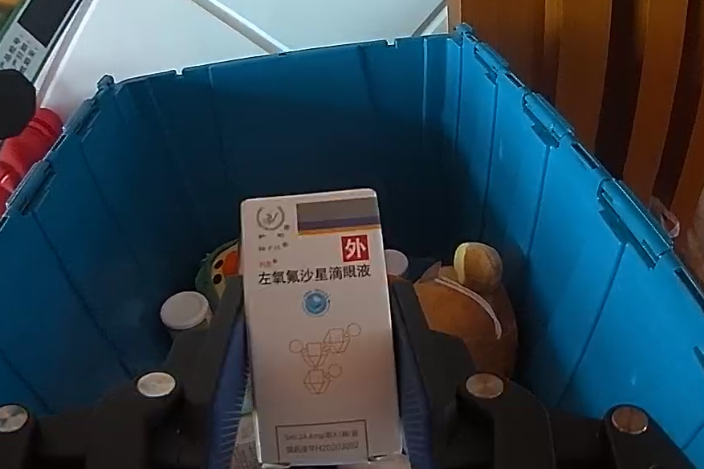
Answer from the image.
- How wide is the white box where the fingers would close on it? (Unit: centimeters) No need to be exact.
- about 3 centimetres
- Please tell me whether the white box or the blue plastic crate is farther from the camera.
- the blue plastic crate
